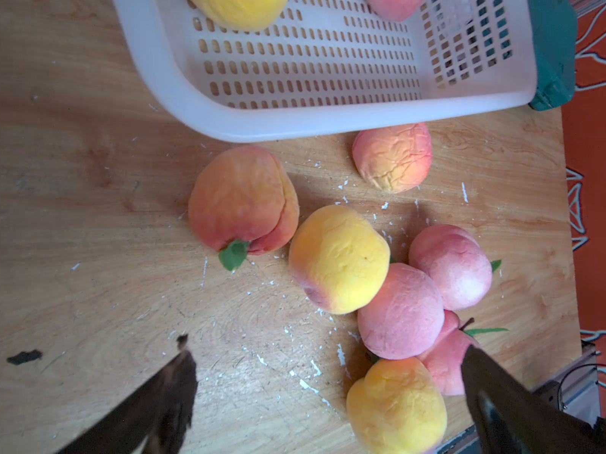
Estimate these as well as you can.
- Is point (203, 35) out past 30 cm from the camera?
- no
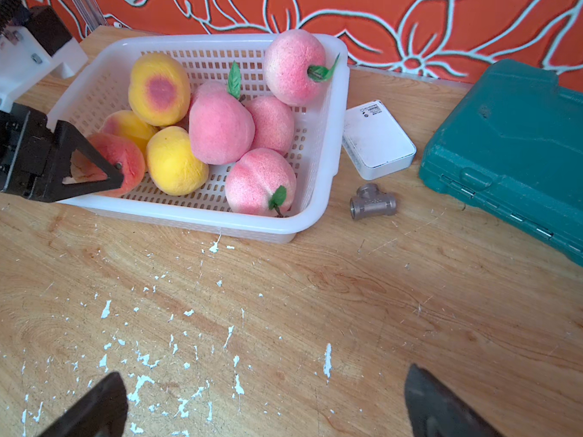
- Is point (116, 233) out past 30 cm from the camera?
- yes
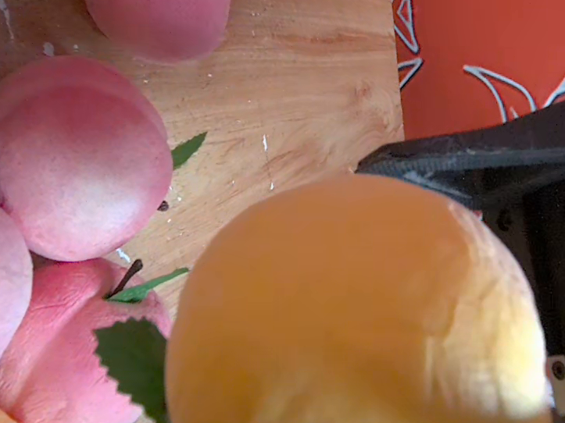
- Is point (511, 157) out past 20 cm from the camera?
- no
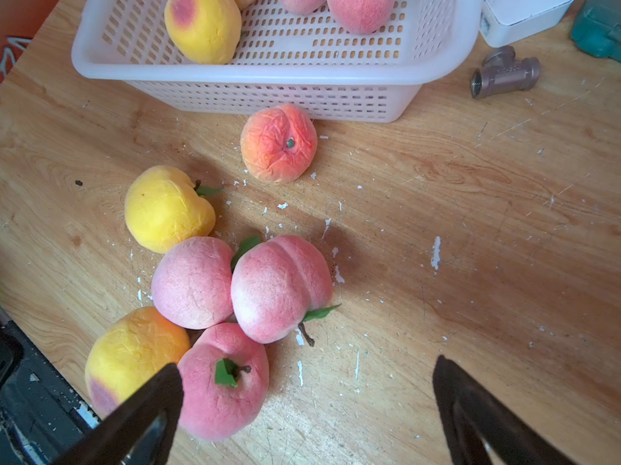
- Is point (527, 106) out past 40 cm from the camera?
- no
